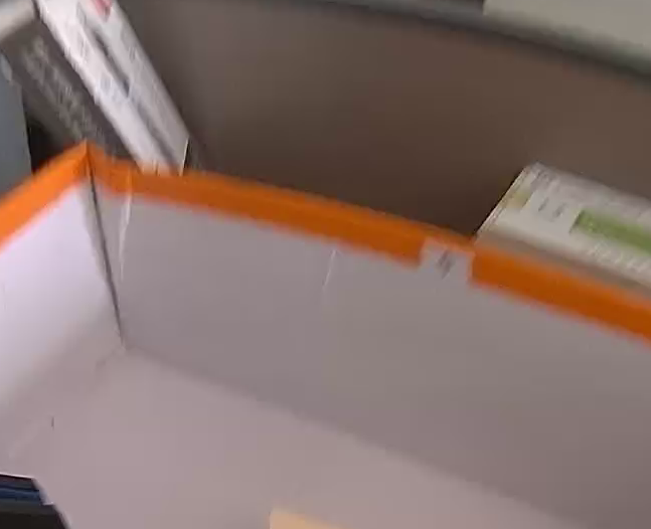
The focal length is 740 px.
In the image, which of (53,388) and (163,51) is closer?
(53,388)

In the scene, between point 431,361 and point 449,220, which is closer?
point 431,361

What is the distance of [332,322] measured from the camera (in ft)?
0.83

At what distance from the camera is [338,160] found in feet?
1.24

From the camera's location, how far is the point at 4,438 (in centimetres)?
27.2

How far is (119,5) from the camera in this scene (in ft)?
1.29

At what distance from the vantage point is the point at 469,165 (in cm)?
34.0

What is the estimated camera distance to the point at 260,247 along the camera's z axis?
0.25 meters

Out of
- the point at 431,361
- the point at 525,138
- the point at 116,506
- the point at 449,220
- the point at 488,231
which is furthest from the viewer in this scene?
the point at 449,220

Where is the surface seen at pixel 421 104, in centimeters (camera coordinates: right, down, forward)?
(4.2, -7.4, 33.7)

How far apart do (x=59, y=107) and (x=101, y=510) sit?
17.3 cm

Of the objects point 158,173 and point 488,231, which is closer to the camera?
point 158,173

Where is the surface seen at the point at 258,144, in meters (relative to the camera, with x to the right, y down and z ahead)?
(-0.036, -0.065, 0.397)

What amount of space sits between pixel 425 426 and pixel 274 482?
61 millimetres

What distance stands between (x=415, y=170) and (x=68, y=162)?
16.4 centimetres

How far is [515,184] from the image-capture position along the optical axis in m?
0.32

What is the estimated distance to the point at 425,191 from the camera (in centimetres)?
36.0

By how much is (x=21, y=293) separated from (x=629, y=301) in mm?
204

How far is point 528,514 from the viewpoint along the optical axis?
25.8 cm

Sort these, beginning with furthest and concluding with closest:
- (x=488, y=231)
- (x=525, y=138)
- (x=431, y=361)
(x=525, y=138), (x=488, y=231), (x=431, y=361)

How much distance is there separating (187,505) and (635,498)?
161 millimetres

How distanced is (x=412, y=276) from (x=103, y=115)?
171mm

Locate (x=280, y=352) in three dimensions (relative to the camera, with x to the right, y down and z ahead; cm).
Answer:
(-1.7, 3.2, 27.6)
